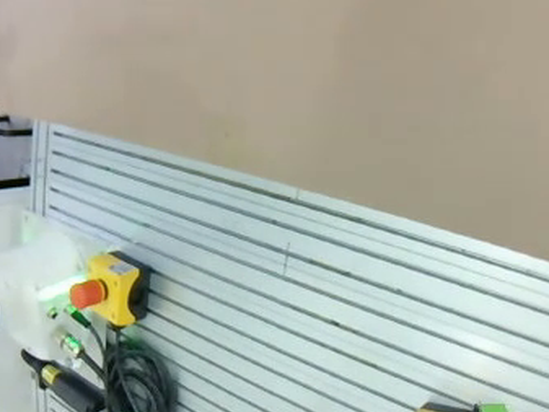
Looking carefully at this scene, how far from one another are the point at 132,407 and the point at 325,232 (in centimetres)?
42.8

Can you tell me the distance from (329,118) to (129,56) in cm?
24.0

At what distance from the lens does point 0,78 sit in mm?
730

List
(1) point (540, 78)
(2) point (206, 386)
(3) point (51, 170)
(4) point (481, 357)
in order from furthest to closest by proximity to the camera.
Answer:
(3) point (51, 170), (2) point (206, 386), (4) point (481, 357), (1) point (540, 78)

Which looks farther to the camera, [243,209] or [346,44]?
[243,209]

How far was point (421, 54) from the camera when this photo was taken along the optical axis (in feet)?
1.333

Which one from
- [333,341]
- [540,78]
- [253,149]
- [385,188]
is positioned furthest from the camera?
[333,341]

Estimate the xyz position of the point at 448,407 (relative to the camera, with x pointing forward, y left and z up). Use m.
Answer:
(0.569, -0.180, -0.207)

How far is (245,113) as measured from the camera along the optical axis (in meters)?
0.503

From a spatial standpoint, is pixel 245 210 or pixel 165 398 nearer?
pixel 245 210

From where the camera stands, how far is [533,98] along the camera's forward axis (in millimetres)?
364

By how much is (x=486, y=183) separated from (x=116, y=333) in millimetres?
618

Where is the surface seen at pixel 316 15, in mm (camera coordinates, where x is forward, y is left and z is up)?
(451, -32, 151)

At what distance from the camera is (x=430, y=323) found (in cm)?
57.3

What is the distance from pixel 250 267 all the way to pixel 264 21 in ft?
1.046

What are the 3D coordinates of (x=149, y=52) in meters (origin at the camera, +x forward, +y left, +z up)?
(0.562, 0.123, 0.151)

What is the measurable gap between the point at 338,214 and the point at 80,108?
307 millimetres

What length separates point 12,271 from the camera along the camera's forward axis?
79.2cm

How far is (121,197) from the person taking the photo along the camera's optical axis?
0.825 m

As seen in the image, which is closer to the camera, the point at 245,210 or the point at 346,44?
the point at 346,44

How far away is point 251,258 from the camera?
0.699 m

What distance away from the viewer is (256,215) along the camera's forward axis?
68.7 centimetres

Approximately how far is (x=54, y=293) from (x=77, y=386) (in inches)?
7.39
